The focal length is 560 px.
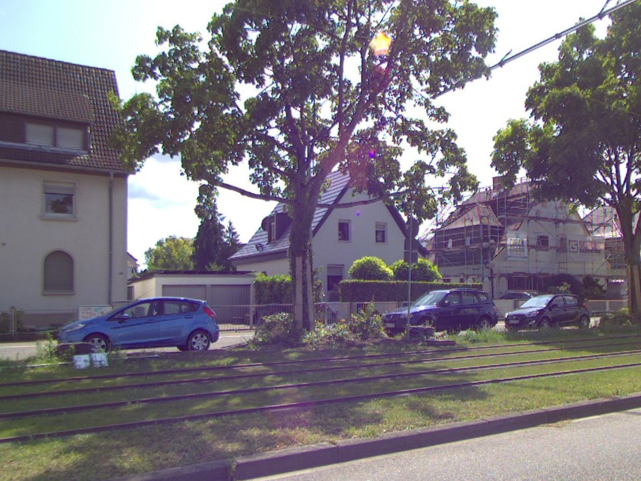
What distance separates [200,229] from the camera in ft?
234

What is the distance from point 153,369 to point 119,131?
6996 mm

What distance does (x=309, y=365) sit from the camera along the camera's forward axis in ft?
36.6

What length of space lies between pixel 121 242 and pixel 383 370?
17.7 meters

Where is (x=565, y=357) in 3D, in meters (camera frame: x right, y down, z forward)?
(5.39, 2.46, 12.00)

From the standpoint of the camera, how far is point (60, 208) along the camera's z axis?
28027mm

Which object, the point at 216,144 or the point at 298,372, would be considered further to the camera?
the point at 216,144

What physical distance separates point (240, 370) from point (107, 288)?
15.8 m

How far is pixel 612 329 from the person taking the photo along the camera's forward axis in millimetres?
19130

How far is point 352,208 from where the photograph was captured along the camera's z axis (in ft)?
110

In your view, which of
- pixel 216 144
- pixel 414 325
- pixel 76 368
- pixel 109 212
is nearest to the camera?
pixel 76 368

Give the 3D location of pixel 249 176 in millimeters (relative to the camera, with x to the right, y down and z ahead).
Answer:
(-2460, -2132, 20006)

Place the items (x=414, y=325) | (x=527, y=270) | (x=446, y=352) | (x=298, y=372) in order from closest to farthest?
(x=298, y=372) < (x=446, y=352) < (x=414, y=325) < (x=527, y=270)

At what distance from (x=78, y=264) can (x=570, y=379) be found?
2076 cm

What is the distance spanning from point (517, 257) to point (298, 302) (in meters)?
28.4

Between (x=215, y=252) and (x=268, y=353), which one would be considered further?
(x=215, y=252)

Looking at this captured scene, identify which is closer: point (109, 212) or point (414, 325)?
point (414, 325)

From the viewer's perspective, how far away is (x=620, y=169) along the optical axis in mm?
24391

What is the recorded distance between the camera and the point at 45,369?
10840 mm

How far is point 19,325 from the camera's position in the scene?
71.1 feet

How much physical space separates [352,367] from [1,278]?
17.6 metres

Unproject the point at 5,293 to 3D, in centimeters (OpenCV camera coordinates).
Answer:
(-1237, 201, 2255)

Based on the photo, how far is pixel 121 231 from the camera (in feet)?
81.5
